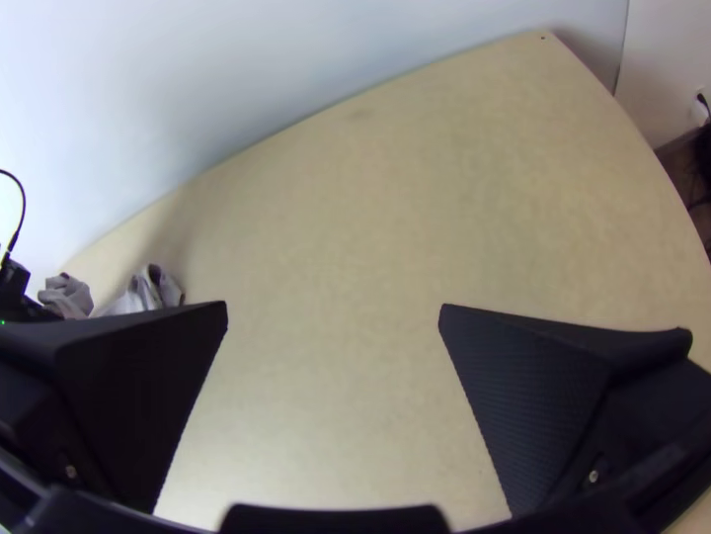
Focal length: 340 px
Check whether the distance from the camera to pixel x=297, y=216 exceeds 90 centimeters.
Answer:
no
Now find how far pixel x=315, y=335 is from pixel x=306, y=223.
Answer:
12.9 centimeters
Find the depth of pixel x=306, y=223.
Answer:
38.7 centimeters
